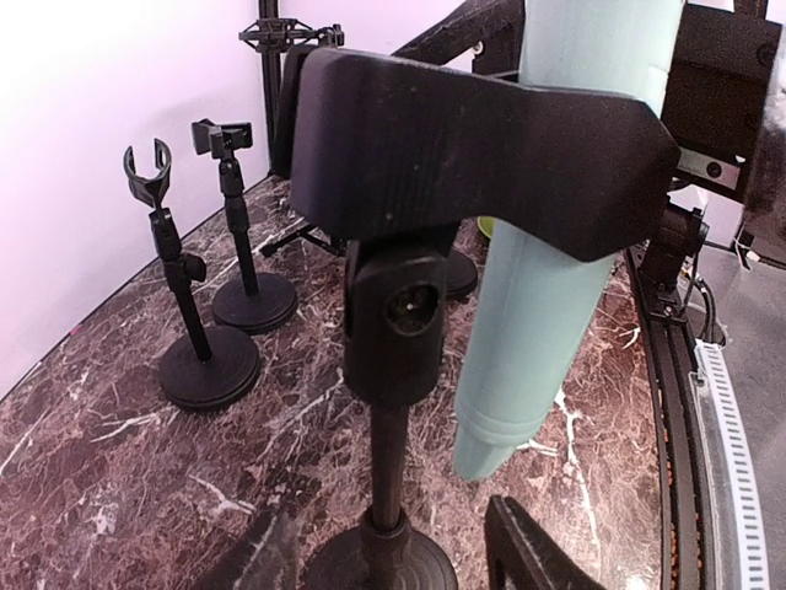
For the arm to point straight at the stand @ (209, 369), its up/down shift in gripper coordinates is 6 inches down.
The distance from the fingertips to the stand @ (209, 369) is 14 inches.
